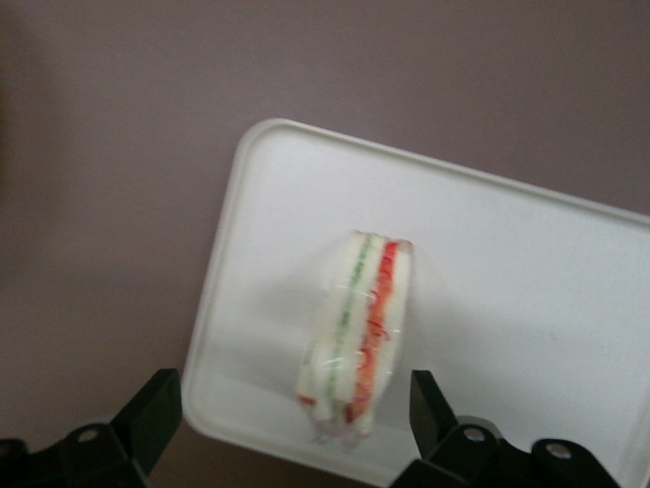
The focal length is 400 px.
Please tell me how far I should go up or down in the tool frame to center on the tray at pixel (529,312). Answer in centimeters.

Down 2 centimeters.

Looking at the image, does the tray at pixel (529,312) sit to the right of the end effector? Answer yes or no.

Yes.

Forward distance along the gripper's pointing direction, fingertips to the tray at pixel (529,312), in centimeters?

Roughly 15 centimeters.

